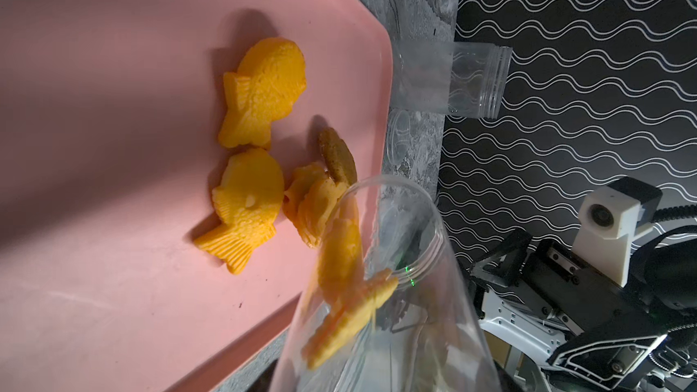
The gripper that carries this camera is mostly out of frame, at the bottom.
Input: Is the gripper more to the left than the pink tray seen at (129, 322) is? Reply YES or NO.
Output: NO
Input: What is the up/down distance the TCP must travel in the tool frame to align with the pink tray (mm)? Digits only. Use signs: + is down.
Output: -3
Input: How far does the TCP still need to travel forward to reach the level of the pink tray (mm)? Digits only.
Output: 21
